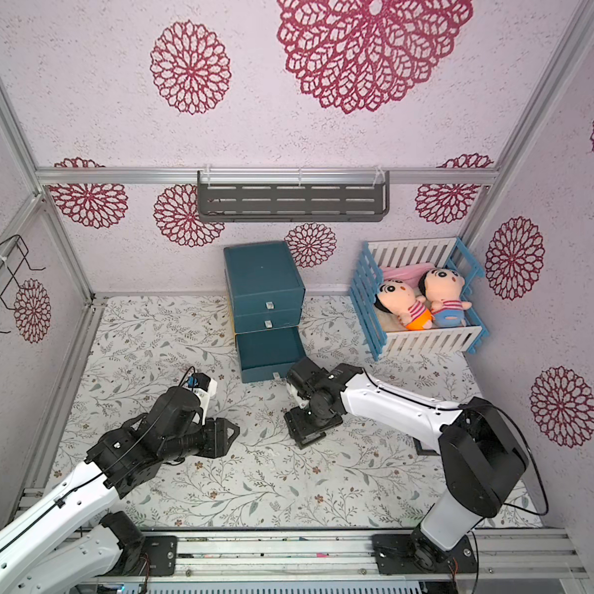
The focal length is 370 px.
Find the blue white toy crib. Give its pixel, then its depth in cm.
(410, 296), 104.5 cm
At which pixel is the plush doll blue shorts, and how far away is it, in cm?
(441, 287), 104.2 cm
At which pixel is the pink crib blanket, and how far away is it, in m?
(412, 273), 1.148 m
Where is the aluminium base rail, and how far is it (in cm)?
(533, 553), 77.3 cm
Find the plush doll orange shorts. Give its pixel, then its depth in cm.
(413, 311), 104.3 cm
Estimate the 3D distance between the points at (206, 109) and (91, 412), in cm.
79.8
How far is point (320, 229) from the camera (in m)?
1.110
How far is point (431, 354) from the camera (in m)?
1.085
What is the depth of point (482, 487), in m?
0.457
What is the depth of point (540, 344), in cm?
85.3
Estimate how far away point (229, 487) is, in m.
0.847
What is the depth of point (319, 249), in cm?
117.4
